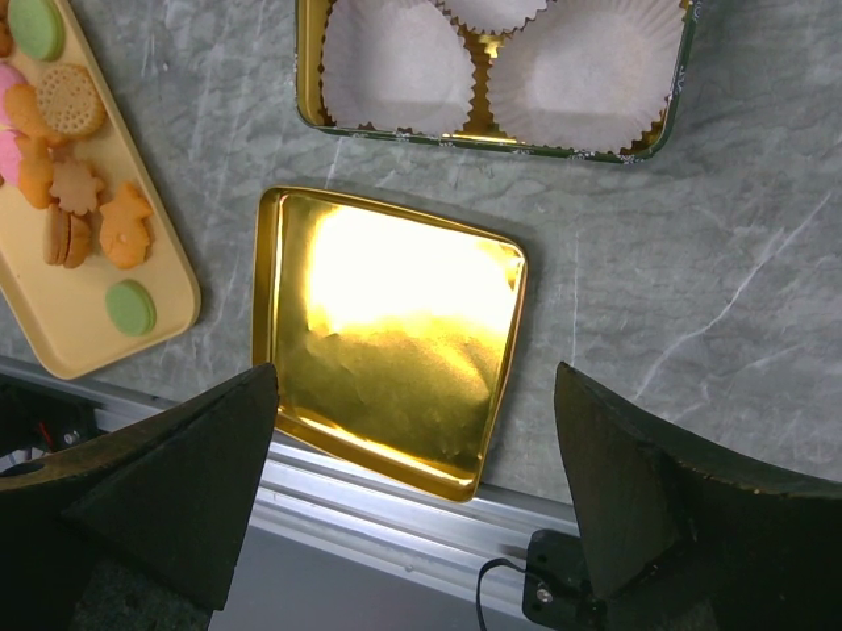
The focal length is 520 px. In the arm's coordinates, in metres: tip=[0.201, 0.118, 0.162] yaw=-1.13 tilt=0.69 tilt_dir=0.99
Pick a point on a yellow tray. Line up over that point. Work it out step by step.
Yellow tray: pixel (387, 305)
Where the gripper would land: (534, 269)
Offset right in the picture ≈ -0.090 m
Offset up in the picture ≈ -0.031 m
Picture right, in the arm's axes = (cos(yaw), sin(yaw)) = (cos(-1.13), sin(-1.13)) = (0.427, -0.904)
Picture up, in the arm's axes = (-sin(yaw), cos(yaw)) = (0.904, 0.427)
Move = offset right · picture right + offset up · picture up = -0.090 · (0.427, -0.904) + (-0.031) · (0.904, 0.427) = (-0.066, 0.068) m
Goal = tip + move = (0.201, 0.118) + (-0.066, 0.068) = (0.135, 0.186) m
Length of the move = √((-0.066)² + 0.068²) = 0.095 m
Lined up already (within 0.02 m)? 0.095 ≥ 0.02, so no
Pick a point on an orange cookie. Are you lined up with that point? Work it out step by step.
Orange cookie: pixel (124, 235)
Where the gripper would land: (534, 269)
Offset right in the picture ≈ -0.294 m
Offset up in the picture ≈ 0.004 m
Picture right, in the arm's axes = (cos(yaw), sin(yaw)) = (cos(-1.13), sin(-1.13)) = (0.427, -0.904)
Picture up, in the arm's axes = (-sin(yaw), cos(yaw)) = (0.904, 0.427)
Move = offset right · picture right + offset up · picture up = -0.294 · (0.427, -0.904) + 0.004 · (0.904, 0.427) = (-0.122, 0.267) m
Goal = tip + move = (0.201, 0.118) + (-0.122, 0.267) = (0.079, 0.385) m
Length of the move = √((-0.122)² + 0.267²) = 0.294 m
Lined up (within 0.02 m)? 0.294 ≥ 0.02, so no
